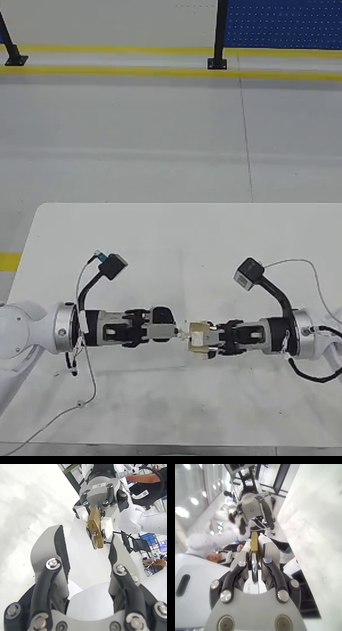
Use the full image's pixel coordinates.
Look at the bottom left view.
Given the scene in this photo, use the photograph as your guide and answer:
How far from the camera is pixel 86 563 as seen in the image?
1.83 meters

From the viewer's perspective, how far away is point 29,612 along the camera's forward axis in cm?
7.6

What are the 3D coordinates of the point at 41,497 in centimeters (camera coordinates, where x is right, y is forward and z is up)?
(-14.3, 42.7, 16.8)

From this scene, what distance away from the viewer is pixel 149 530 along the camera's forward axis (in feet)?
1.60

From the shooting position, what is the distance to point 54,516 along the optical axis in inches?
17.89

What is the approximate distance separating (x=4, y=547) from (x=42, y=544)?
213 millimetres

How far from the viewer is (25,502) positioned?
0.36 meters

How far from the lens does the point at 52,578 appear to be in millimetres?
84

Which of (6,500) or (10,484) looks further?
(10,484)

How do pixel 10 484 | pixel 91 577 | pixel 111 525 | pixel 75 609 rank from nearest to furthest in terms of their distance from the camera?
pixel 111 525
pixel 10 484
pixel 75 609
pixel 91 577

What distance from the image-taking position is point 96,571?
79.55 inches

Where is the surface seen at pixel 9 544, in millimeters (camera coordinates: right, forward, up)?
(-161, 285, 6)

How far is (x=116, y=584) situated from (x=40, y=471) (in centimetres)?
53.2

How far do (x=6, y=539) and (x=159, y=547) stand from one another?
5.48 meters

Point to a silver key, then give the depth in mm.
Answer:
(95,542), 149 mm

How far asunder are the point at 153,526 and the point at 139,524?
55 millimetres

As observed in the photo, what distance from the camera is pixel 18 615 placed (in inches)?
2.82

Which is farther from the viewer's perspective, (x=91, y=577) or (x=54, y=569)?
(x=91, y=577)
